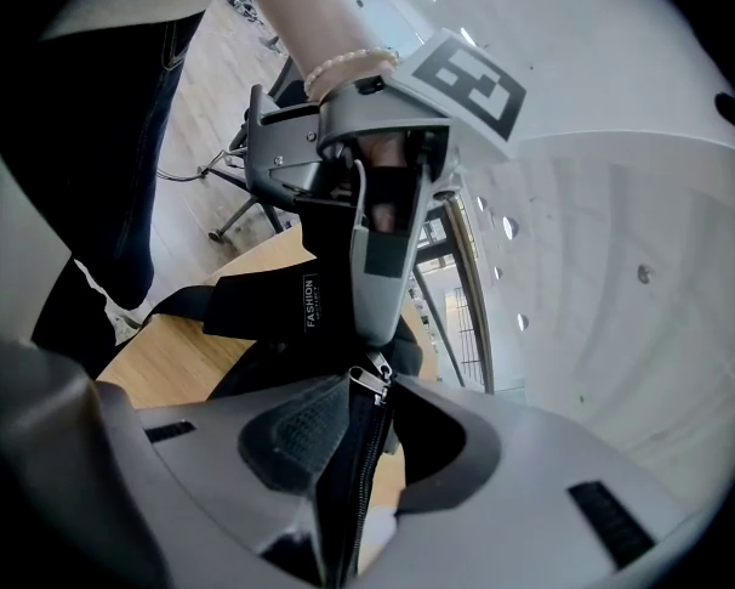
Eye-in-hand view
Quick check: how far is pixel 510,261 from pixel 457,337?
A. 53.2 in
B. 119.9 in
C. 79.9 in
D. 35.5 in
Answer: B.
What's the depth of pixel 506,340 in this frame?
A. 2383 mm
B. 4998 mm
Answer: B.
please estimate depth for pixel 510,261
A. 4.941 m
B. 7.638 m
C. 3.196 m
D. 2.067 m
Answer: A.
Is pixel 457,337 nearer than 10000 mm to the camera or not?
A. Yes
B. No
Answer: A.
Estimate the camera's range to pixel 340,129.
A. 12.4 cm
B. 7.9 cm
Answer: B.
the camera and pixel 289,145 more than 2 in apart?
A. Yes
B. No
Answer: A.
